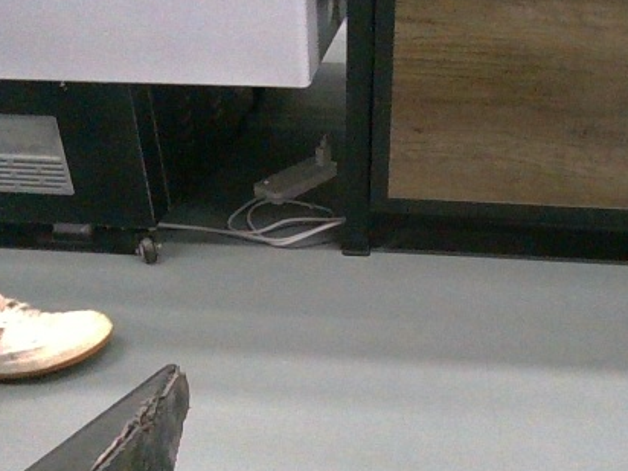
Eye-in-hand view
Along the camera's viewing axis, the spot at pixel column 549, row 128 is 0.94 m out.
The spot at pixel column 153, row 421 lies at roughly 0.09 m from the camera.
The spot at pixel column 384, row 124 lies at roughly 0.98 m from the camera.
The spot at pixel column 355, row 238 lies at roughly 1.07 m from the camera.
